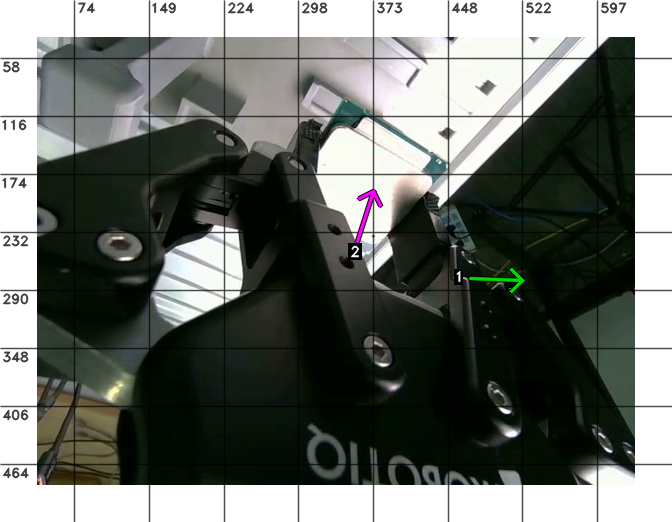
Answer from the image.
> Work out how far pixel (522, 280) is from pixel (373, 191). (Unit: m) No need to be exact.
1.57 m.
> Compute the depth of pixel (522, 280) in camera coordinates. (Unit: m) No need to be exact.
1.52 m.
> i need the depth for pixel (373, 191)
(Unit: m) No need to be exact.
0.16 m.
